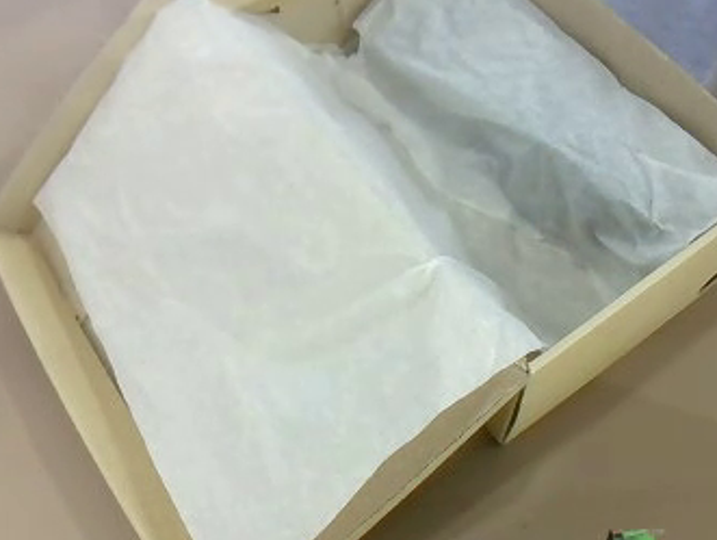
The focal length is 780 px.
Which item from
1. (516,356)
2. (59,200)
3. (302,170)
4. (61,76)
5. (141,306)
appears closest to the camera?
(516,356)

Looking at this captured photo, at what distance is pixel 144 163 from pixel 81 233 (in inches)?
2.77

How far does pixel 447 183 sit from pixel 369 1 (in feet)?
0.564

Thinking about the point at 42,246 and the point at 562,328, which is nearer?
the point at 562,328

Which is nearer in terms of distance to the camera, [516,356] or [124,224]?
[516,356]

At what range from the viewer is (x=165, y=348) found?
446 millimetres

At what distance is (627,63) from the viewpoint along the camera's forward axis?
476mm

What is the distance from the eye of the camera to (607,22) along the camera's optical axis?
18.59 inches

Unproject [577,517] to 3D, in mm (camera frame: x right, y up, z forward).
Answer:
(128, -143, 429)

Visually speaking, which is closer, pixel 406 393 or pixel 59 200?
pixel 406 393

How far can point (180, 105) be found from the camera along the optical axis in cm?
46.9

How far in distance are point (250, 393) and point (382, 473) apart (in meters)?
0.094

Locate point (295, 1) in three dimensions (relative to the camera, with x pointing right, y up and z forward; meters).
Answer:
(-0.046, 0.193, 0.541)

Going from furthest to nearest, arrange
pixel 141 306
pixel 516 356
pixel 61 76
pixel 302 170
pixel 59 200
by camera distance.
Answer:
1. pixel 61 76
2. pixel 59 200
3. pixel 141 306
4. pixel 302 170
5. pixel 516 356

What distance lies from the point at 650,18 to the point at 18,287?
6.227ft

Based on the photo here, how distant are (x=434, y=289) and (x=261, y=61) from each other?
0.180 metres

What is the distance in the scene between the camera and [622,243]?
45.9 centimetres

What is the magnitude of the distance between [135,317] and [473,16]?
11.88 inches

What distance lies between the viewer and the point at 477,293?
1.217 ft

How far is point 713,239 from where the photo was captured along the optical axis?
381 mm

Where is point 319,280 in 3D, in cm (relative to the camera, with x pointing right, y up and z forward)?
(-2.0, -0.5, 40.8)

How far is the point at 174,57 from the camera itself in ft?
1.559

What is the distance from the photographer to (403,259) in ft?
1.268
